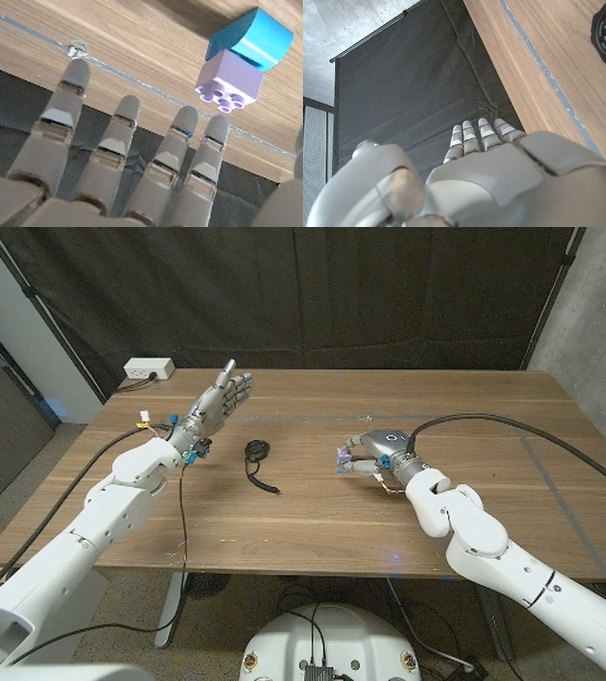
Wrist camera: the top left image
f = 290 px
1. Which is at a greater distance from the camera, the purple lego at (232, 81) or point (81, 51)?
Looks like point (81, 51).
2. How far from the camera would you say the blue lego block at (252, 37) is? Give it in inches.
6.8 inches or so.
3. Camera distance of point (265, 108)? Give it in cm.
I'd estimate 31.2 centimeters.
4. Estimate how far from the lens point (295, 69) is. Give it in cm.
22.0 centimeters.
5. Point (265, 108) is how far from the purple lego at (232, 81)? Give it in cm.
I'd say 15.3 centimeters.
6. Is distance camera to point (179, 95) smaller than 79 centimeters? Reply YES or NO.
YES
